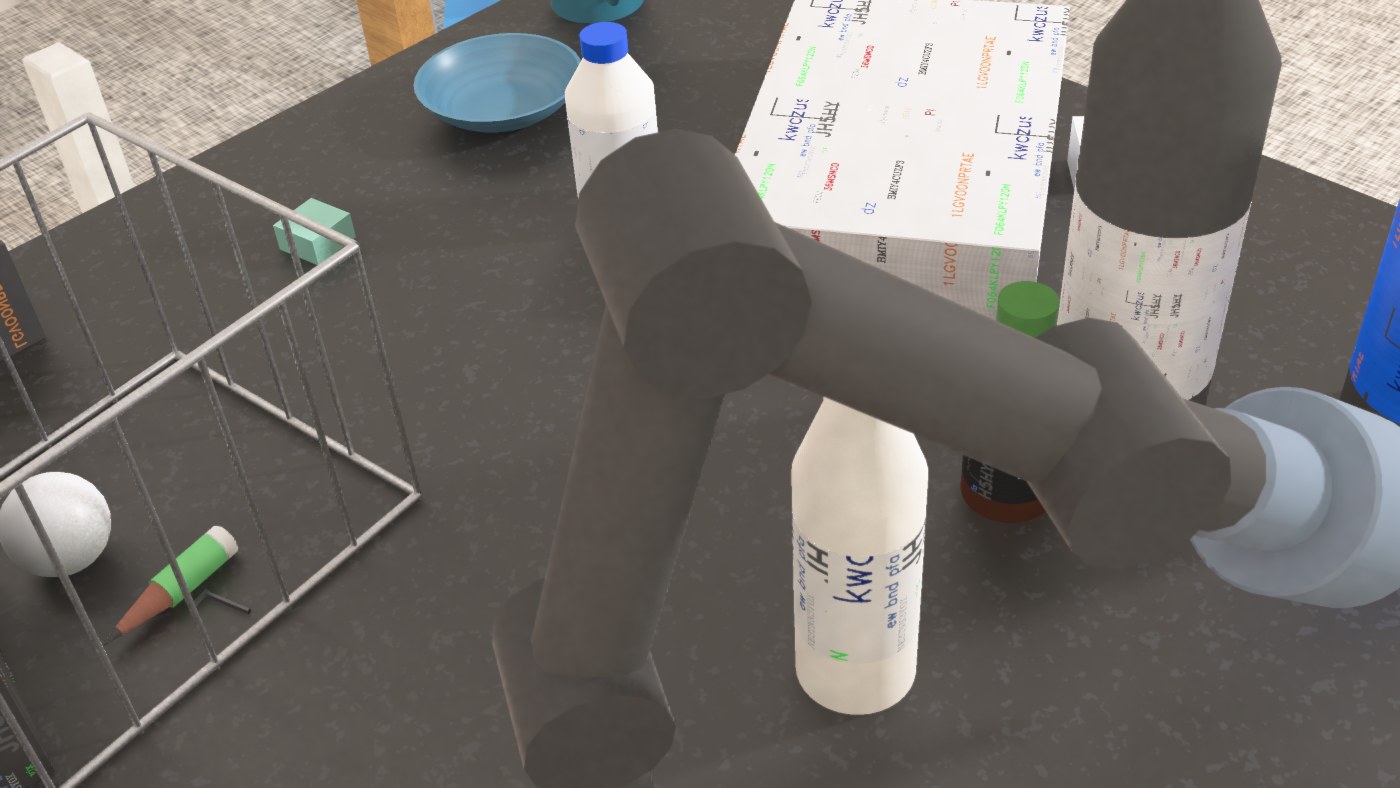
### How far does the camera sit from the spot at 1233,569?
[A] 50.3 inches
[B] 219.4 inches
[C] 105.0 inches
[D] 24.1 inches
[D] 24.1 inches

### What's the range from the camera to the marker at 165,583?
[A] 32.4 inches
[B] 15.6 inches
[A] 32.4 inches

### farther from camera: the ball at 63,520 or the bowl at 497,81?
[A] the bowl
[B] the ball
[A] the bowl

### Depth of the spot at 833,60 from the viewer?
[A] 43.2 inches
[B] 23.7 inches
[A] 43.2 inches

### what is distance of the box at 914,136 to the camera
[A] 40.2 inches
[B] 27.0 inches
[A] 40.2 inches

### Between the spot at 1259,442 and the spot at 0,289, how much farther out is the latter?
[A] 3.6 inches
[B] 34.7 inches
[C] 16.2 inches
[D] 7.6 inches
[C] 16.2 inches

